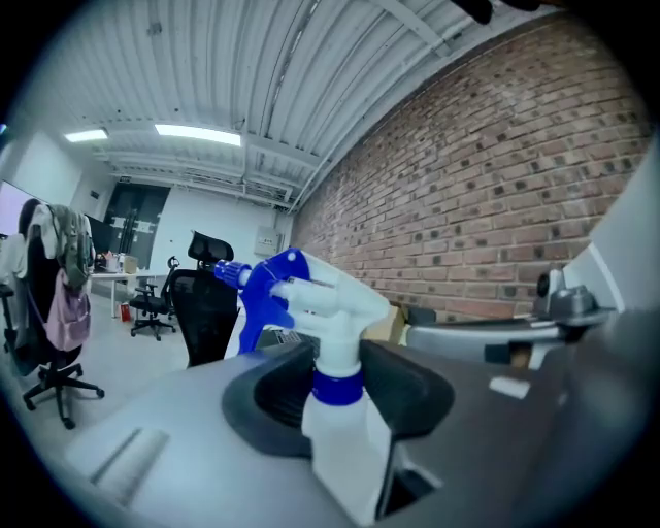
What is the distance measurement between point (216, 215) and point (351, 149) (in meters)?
2.757

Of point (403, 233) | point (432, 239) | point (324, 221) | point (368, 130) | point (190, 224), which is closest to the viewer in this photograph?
point (432, 239)

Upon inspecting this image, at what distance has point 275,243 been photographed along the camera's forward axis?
3.100m

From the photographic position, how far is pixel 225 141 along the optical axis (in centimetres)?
130.2

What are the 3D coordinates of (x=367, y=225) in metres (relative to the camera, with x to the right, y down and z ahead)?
(0.239, -0.259, 1.015)

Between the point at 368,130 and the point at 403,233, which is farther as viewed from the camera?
the point at 368,130

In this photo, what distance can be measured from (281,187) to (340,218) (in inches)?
74.13

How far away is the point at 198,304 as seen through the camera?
2.159 feet

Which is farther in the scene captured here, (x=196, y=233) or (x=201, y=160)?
(x=201, y=160)

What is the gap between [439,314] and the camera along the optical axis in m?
0.520

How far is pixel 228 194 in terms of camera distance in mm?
2707

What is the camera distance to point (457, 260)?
495 mm

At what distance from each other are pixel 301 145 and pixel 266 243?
6.338ft

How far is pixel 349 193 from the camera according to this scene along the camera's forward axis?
4.318 feet

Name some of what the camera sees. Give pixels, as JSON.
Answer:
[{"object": "upright spray bottle", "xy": [332, 309]}]

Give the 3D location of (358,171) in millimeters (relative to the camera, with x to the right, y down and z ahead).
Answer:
(230, -809, 1241)

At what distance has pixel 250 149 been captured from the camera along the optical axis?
1693 mm

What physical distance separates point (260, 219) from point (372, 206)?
2.741 meters
